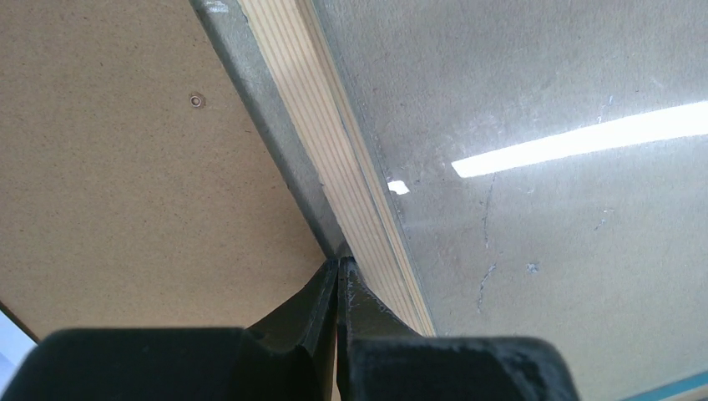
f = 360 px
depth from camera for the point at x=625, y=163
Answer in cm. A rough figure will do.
About 15 cm from the camera.
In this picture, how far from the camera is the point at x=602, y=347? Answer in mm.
207 mm.
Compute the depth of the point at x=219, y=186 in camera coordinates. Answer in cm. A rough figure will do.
Roughly 13 cm.
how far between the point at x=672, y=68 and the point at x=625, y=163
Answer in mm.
Estimated: 39 mm.
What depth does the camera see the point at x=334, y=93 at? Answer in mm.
The camera is 119 mm from the point at x=334, y=93.
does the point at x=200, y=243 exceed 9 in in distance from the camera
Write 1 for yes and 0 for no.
0
